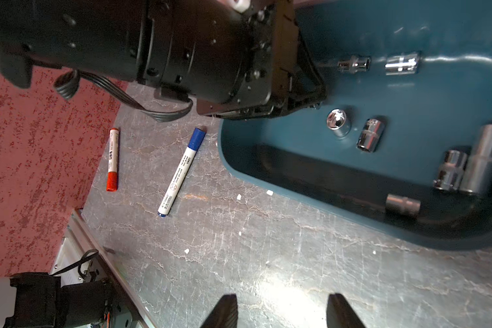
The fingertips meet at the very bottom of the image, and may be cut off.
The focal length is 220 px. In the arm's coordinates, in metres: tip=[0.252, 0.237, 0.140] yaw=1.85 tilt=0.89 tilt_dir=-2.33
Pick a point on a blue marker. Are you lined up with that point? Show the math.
Blue marker: pixel (198, 134)
Going straight down, the gripper lands at: (355, 277)
Error right in the picture ≈ -0.220 m
Error up in the picture ≈ 0.183 m
Picture right, in the arm's axes = (cos(yaw), sin(yaw)) = (cos(1.85), sin(1.85)) = (-0.276, 0.961)
Picture up, in the arm's axes = (-sin(yaw), cos(yaw)) = (-0.961, -0.276)
Move = error right * picture right + error up * picture up = -0.220 * (-0.276, 0.961) + 0.183 * (-0.961, -0.276) = (-0.115, -0.262) m
Target = tip + move = (0.252, 0.237) + (-0.115, -0.262) = (0.137, -0.025) m
Length of the move = sqrt((-0.115)^2 + (-0.262)^2) = 0.286 m
Lined up (within 0.02 m)? 0.286 >= 0.02, so no
